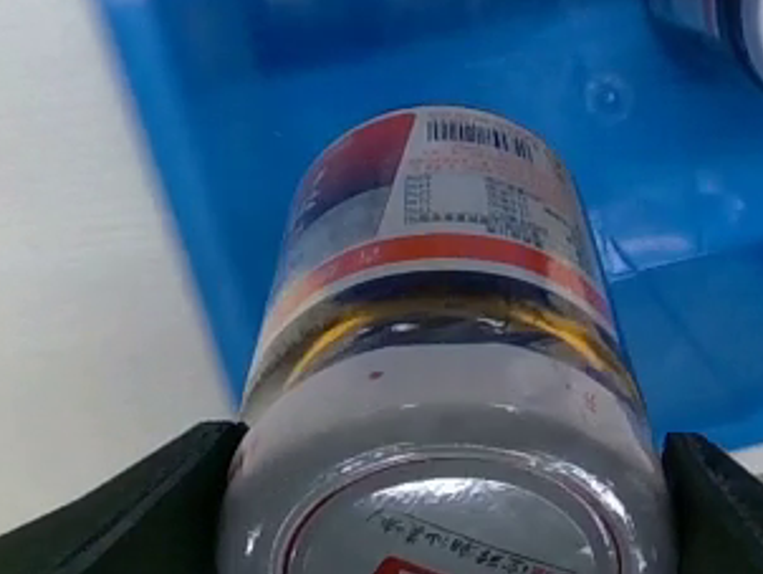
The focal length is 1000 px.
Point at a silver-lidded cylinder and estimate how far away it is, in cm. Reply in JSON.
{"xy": [445, 544], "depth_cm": 12.1}
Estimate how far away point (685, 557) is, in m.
0.13
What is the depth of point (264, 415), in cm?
12.6
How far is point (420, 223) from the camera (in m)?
0.15
